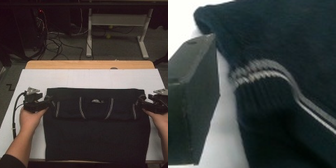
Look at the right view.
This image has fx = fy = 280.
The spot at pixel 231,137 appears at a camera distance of 16.0 centimetres.
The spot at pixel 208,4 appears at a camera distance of 20.4 centimetres.
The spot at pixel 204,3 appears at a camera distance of 20.5 centimetres.
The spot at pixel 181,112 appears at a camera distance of 8.0 centimetres.
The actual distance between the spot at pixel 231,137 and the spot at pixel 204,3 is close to 10.3 centimetres.
